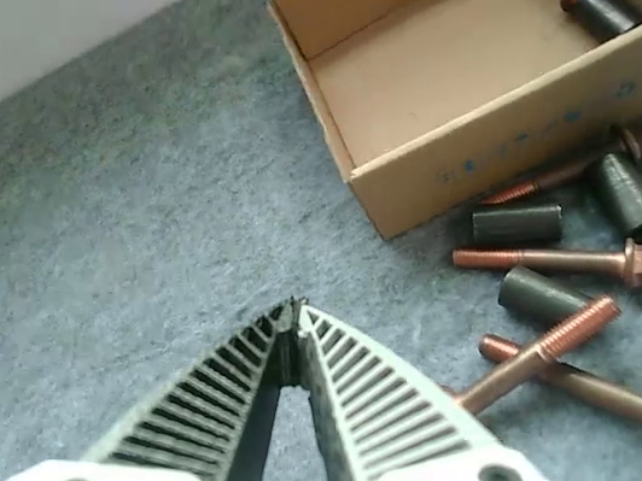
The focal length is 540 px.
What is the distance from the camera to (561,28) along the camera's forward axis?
0.27m

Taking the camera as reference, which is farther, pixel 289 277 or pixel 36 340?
pixel 36 340

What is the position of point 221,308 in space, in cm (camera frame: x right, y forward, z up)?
(-5.1, 28.2, -3.5)

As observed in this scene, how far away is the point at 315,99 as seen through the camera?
256 mm

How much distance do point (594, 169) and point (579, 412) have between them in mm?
96

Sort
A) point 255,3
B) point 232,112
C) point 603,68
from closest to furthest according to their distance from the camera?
point 603,68, point 232,112, point 255,3

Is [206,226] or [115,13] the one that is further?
[115,13]

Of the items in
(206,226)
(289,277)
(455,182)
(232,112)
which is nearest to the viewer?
(455,182)

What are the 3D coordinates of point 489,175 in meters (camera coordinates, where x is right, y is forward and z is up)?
(0.073, 0.236, 0.028)

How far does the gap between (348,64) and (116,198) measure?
0.17 meters

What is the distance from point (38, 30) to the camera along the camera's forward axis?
1.462 ft

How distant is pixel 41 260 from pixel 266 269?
175 millimetres

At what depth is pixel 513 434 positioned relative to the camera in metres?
0.20

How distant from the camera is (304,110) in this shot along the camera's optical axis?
1.063 feet

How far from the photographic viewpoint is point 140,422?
90 millimetres

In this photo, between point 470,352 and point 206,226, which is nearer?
point 470,352

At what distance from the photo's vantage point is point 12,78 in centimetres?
47.6

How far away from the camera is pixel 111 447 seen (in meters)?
0.09

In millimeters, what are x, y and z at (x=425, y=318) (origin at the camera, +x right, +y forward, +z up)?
(45, 233, -34)

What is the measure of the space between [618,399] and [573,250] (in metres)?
0.06

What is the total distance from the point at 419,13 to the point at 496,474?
29.4 cm

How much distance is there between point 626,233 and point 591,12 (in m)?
0.12

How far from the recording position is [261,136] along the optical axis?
0.33m
